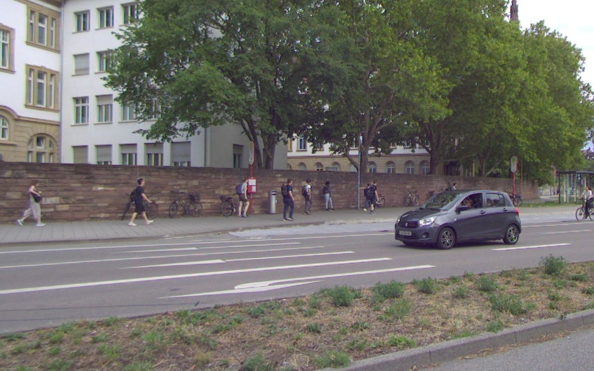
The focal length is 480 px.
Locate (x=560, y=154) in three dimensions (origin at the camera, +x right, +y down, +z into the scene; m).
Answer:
(28.48, -3.24, 49.47)

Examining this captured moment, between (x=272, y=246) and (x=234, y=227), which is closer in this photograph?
(x=272, y=246)

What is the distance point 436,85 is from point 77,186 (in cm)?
1740

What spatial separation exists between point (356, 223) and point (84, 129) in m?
25.2

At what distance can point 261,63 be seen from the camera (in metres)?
20.7

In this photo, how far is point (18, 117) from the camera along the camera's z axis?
3607 centimetres

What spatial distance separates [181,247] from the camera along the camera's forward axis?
12.3 m

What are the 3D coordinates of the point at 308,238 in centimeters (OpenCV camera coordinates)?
(37, 149, 1435)

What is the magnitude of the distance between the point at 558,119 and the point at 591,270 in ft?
103

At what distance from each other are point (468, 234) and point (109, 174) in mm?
15426

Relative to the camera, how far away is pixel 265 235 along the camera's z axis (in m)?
15.7

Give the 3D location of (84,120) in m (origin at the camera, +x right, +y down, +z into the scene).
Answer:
(-15.35, -4.59, 37.27)

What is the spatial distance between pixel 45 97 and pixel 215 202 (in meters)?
21.2

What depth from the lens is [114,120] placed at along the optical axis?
35.9m

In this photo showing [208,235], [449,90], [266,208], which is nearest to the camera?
[208,235]

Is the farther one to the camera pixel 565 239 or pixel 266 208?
pixel 266 208

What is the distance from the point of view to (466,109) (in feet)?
111

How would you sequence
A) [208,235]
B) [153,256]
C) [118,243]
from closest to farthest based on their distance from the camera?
1. [153,256]
2. [118,243]
3. [208,235]

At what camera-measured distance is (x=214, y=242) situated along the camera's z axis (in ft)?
43.5

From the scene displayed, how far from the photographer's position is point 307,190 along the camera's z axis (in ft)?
82.2

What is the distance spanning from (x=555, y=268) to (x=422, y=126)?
34963 mm

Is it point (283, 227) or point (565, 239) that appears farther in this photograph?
point (283, 227)

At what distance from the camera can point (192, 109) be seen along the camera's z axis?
20278 millimetres
